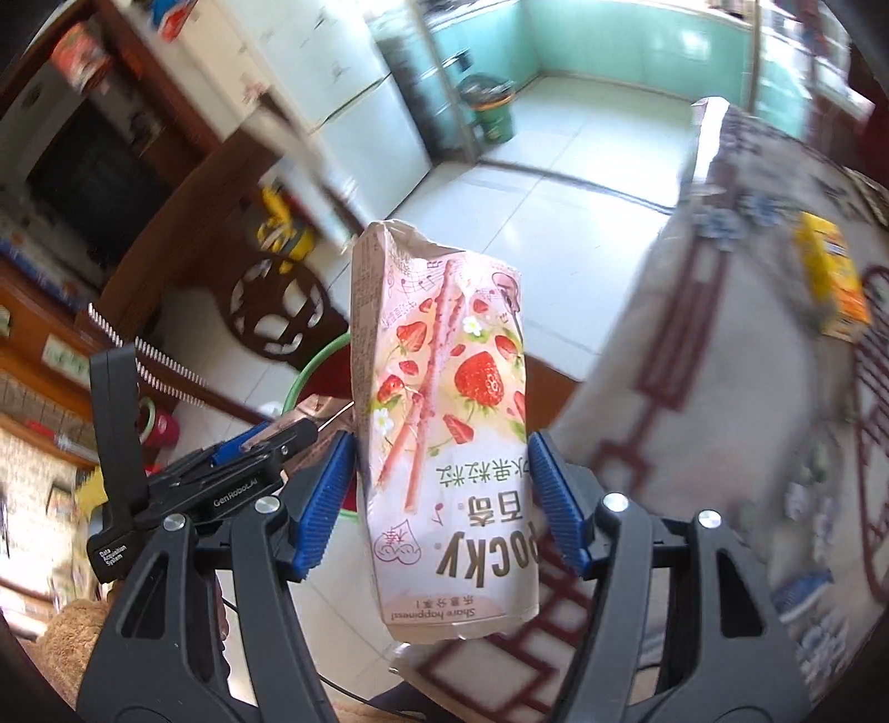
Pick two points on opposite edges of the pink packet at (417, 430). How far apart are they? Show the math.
Physical size: about 5.7 cm
Endpoints: (358, 435), (524, 423)
Apparent size = sqrt((524 - 358)^2 + (435 - 423)^2) = 166 px
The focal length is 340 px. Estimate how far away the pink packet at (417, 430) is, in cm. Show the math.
Depth = focal length * physical size / apparent size = 340 * 5.7 / 166 = 11.7 cm
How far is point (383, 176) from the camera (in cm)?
145.3
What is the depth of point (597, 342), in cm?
99.5
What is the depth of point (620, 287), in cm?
104.7
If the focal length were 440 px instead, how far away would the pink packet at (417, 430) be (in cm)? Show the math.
Depth = focal length * physical size / apparent size = 440 * 5.7 / 166 = 15.1 cm
